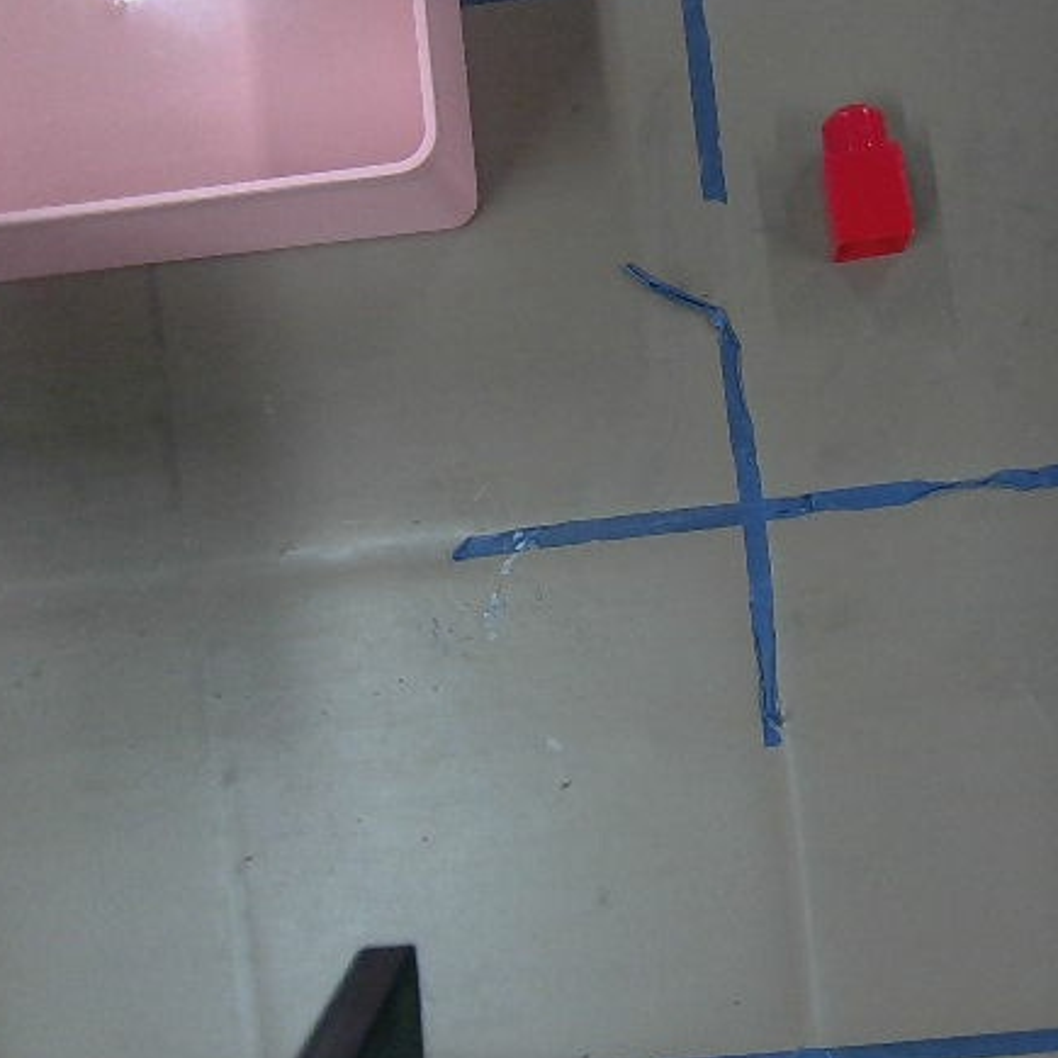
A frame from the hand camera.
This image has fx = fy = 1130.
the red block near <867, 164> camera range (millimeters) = 452
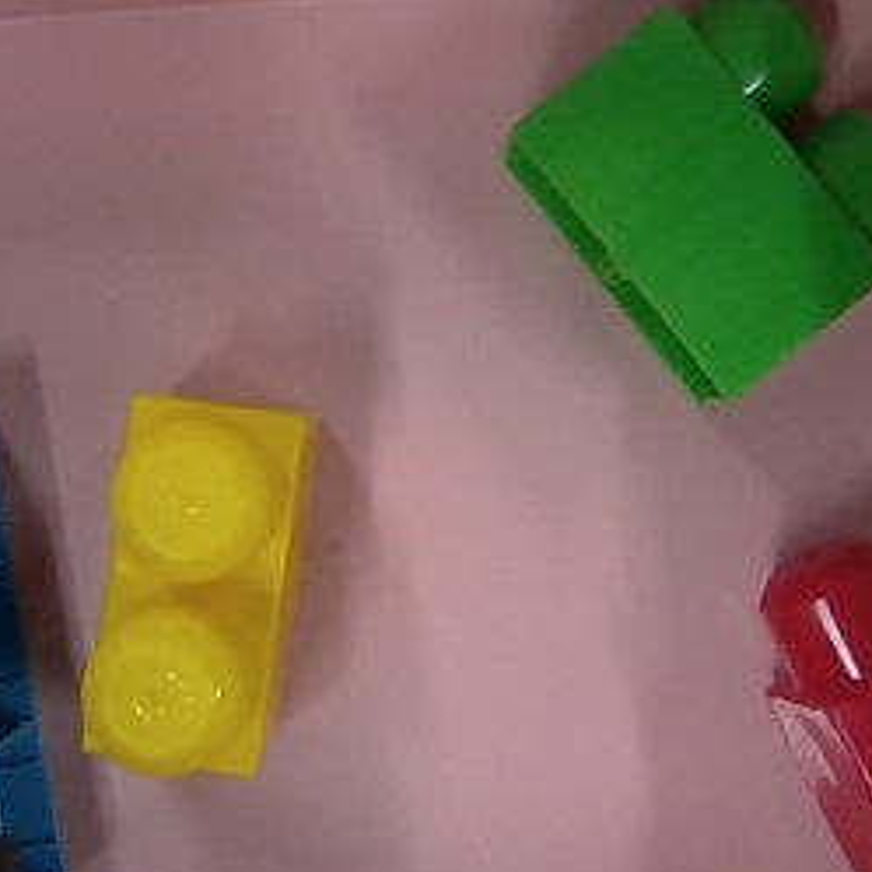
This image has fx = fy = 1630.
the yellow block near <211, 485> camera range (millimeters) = 273
